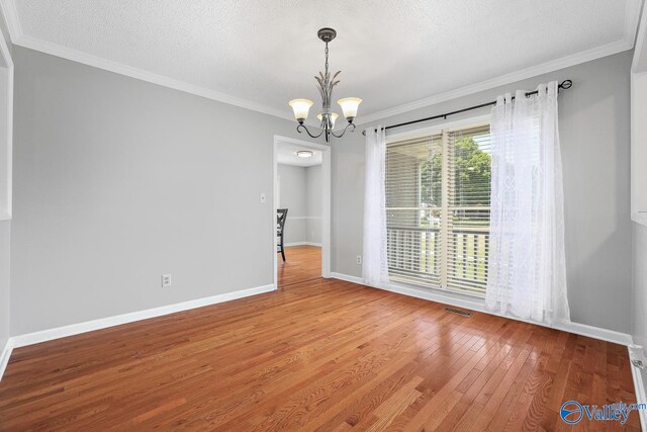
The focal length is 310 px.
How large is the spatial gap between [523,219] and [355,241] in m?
2.31

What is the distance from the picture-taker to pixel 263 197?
4.13 meters

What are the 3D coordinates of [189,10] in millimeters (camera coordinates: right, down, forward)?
(-940, -1440, 2141)

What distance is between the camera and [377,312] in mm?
3328

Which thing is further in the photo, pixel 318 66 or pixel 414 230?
pixel 414 230

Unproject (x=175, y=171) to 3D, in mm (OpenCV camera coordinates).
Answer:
(-1610, -483, 3316)

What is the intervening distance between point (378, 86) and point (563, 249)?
95.5 inches

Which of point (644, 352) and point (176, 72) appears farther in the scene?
point (176, 72)

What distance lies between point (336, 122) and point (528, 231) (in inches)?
123

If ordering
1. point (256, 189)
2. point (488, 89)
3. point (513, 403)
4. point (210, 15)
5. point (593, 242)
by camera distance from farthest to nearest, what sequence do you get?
point (256, 189) > point (488, 89) > point (593, 242) > point (210, 15) > point (513, 403)

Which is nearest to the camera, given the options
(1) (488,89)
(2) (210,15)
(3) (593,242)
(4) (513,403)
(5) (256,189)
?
(4) (513,403)

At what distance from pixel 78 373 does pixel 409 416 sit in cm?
216

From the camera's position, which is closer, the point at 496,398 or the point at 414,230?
the point at 496,398

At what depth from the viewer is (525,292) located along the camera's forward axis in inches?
114

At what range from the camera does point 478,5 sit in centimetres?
208

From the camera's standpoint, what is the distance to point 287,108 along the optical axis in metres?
4.18

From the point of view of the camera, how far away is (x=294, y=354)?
2340mm

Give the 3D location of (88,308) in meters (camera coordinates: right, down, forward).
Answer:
(-2.15, 0.84, 2.79)

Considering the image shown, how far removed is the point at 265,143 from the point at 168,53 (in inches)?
63.2

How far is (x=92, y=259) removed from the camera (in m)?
2.80

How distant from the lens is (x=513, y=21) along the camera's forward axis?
7.42 feet

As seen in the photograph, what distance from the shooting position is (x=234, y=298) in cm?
380

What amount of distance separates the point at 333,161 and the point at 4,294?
399 cm
